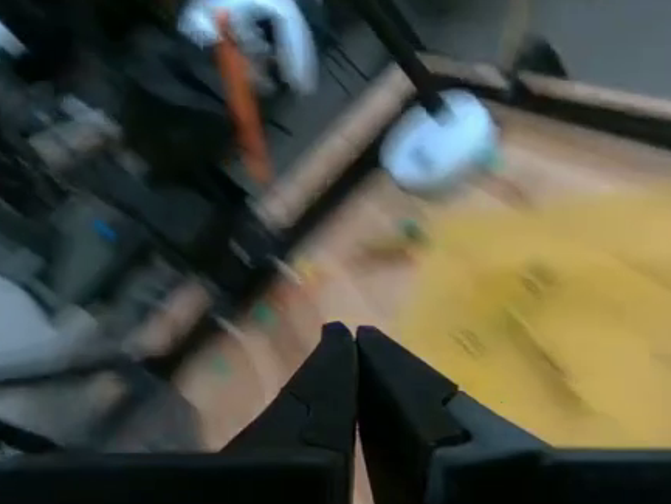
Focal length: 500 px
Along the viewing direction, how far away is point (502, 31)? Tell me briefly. Point (502, 31) lies at roughly 2299 mm from the camera.
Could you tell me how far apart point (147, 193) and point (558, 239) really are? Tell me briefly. The straight-line distance between point (147, 193) and point (558, 239) is 444 mm.
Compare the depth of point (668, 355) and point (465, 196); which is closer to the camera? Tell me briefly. Measured from the camera, the closer of point (668, 355) and point (465, 196) is point (668, 355).
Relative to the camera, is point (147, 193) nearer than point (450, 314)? Nope
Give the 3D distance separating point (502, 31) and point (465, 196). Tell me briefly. The segment joining point (502, 31) and point (465, 196) has a length of 2105 mm.
